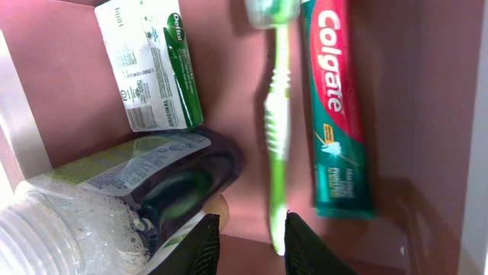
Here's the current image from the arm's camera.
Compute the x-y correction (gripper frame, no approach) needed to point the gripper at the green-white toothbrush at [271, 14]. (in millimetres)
Right 14 mm, then up 73 mm
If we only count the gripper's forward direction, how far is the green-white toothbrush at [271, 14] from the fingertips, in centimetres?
Roughly 7.4 cm
